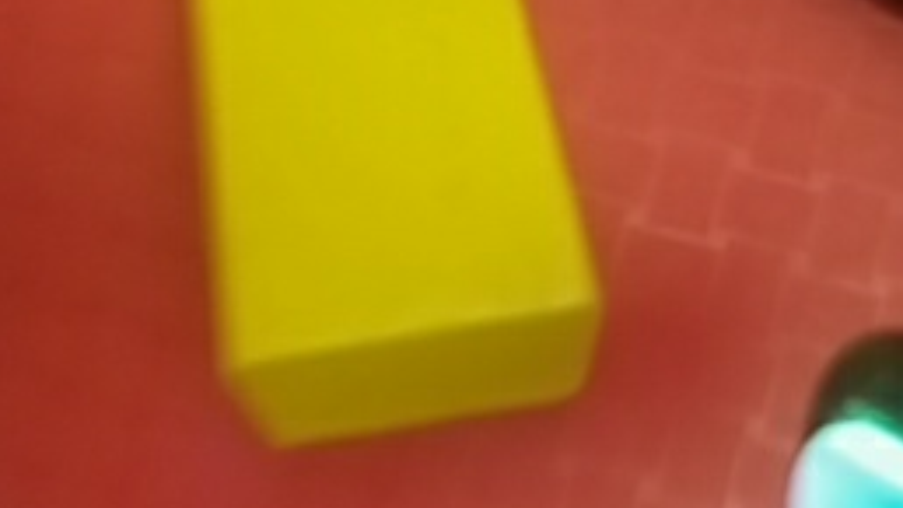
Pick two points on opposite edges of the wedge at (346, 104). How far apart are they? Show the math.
Actual size ≈ 3.0 cm
Opposite edges: (200, 130), (545, 70)
Size in the image = √((545 − 200)² + (130 − 70)²) = 350 px
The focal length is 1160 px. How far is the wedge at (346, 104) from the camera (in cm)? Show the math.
Distance = focal length × actual size ÷ size in the image = 1160 × 3.0 ÷ 350 = 9.9 cm
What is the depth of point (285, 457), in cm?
11.2
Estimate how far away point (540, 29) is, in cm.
11.7
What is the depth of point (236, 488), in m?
0.112
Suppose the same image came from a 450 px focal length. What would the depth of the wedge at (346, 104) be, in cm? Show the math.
Distance = focal length × actual size ÷ size in the image = 450 × 3.0 ÷ 350 = 3.9 cm
